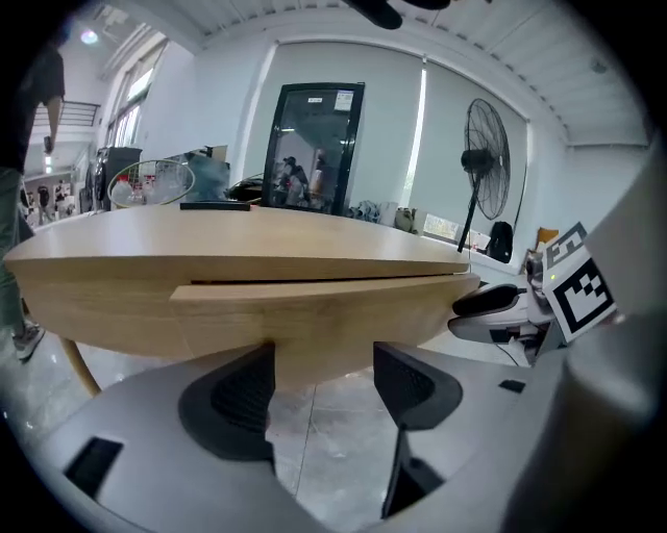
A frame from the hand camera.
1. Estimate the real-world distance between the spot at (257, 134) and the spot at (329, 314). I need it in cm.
198.1 centimeters
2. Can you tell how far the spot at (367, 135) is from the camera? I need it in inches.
49.6 inches
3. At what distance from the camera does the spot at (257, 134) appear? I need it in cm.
126.6 centimeters
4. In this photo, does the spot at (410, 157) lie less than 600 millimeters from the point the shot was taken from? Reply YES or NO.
NO
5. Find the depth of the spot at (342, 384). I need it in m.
0.427 meters
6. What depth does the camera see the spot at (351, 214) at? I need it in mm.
1401 millimeters
